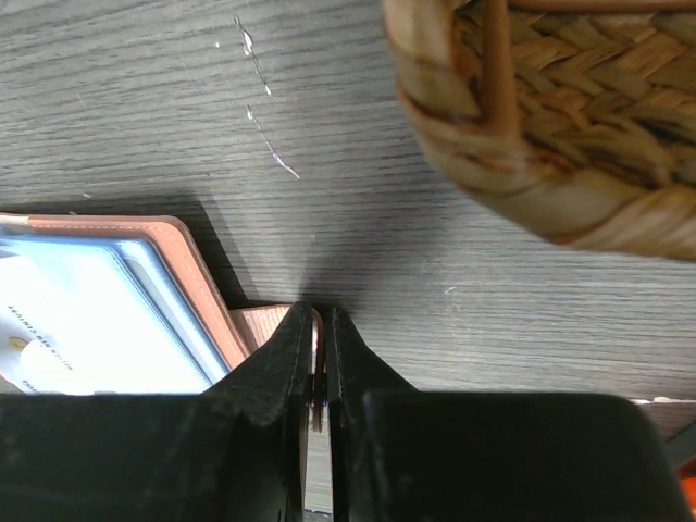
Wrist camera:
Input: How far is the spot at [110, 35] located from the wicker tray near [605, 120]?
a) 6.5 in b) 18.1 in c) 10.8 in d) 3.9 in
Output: d) 3.9 in
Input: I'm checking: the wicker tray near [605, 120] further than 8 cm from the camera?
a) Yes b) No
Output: b) No
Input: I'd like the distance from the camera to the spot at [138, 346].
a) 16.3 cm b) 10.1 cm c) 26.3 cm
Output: a) 16.3 cm
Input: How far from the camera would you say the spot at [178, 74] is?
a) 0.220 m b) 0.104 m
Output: b) 0.104 m
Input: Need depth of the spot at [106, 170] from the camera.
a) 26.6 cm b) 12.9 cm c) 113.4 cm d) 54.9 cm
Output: b) 12.9 cm
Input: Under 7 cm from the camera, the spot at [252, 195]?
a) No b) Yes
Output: a) No
